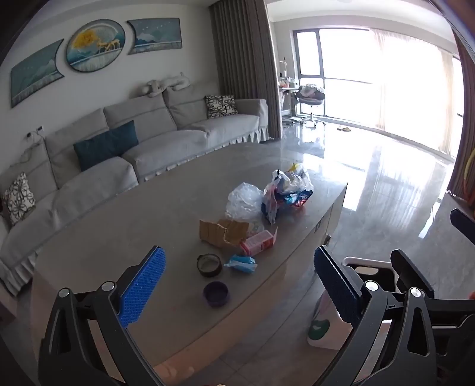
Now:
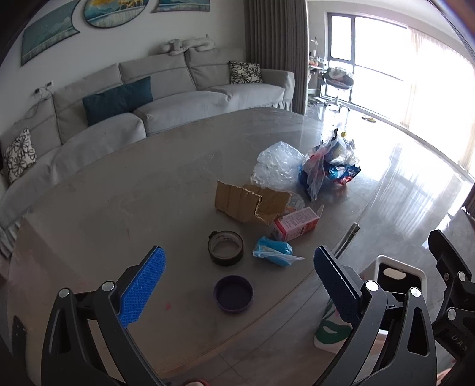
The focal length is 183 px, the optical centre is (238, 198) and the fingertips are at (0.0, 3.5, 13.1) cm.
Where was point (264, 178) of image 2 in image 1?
[233, 213]
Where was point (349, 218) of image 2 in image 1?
[303, 233]
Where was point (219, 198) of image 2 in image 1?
[202, 232]
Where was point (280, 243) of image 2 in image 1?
[245, 258]
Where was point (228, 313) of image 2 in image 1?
[214, 307]
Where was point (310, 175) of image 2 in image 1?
[267, 205]
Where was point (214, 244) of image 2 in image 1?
[201, 263]
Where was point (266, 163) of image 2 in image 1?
[233, 201]
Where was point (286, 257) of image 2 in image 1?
[250, 266]
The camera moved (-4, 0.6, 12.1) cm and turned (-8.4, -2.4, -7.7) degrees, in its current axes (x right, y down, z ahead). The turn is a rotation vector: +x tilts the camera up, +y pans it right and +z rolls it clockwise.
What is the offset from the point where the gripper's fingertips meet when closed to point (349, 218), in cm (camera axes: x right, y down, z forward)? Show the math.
In image 1: (303, 233)
Lens distortion: too large to triangulate
Estimated depth ≈ 28.6 cm
Right of the camera ≈ 20.3 cm
Down from the camera ≈ 3.6 cm
From the fingertips = (right, down, depth) − fingertips = (20.3, 3.6, 28.6) − (0.0, 3.5, 13.1) = (20.3, 0.1, 15.5) cm
Between the fingers? no
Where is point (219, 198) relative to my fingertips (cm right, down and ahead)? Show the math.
In image 1: (202, 232)
Lens distortion: too large to triangulate
Estimated depth ≈ 30.2 cm
Right of the camera = (x − centre x) × depth ÷ focal length = (219 − 238) × 30.2 ÷ 183 = -3.1 cm
Down from the camera = (y − centre y) × depth ÷ focal length = (198 − 198) × 30.2 ÷ 183 = 0.0 cm
From the fingertips = (right, down, depth) − fingertips = (-3.1, 0.0, 30.2) − (0.0, 3.5, 13.1) = (-3.1, -3.5, 17.1) cm
Between the fingers? no
